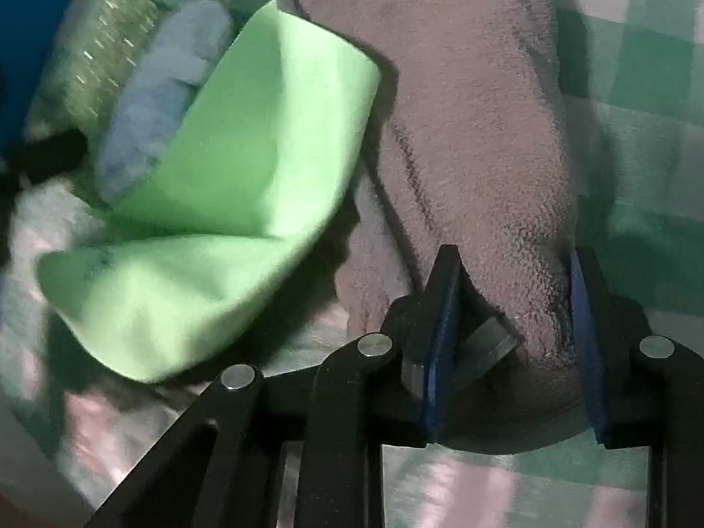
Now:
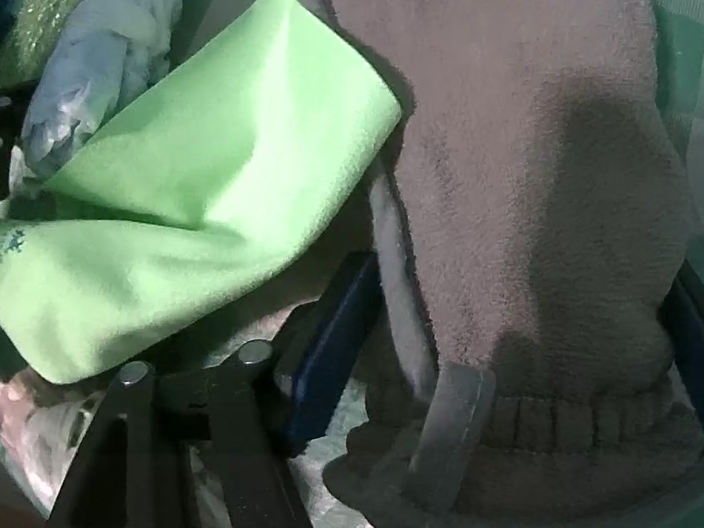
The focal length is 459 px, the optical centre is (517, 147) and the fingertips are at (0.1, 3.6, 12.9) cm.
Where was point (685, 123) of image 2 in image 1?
[677, 128]
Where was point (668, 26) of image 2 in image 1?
[655, 45]
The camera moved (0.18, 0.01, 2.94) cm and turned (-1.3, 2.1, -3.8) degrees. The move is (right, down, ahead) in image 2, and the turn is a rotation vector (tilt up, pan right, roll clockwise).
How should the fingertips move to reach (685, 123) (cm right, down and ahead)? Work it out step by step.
Match in image 1: (677, 128)
Lens distortion: small
Corrected for the turn = (677, 128) rotated by (1.3, -2.1, 3.8) degrees = (660, 128)
Disparity in x = 660 − 685 = -25 px
Pixels from centre = 660 − 517 = 143 px
Depth = (focal length × move right − pixels from centre × move ahead) / disparity = (459 × 0.18 − 143 × 2.94) / (-25) = (82.62 − 420.42) / (-25) = -337.8 / (-25) = 13.5 cm
Right of the camera ≈ 5.2 cm
Down from the camera ≈ -0.7 cm
From the fingertips = (right, down, depth) − fingertips = (5.2, -0.7, 13.5) − (0.1, 3.6, 12.9) = (5.1, -4.3, 0.6) cm
Is that point where the fingertips would close? no
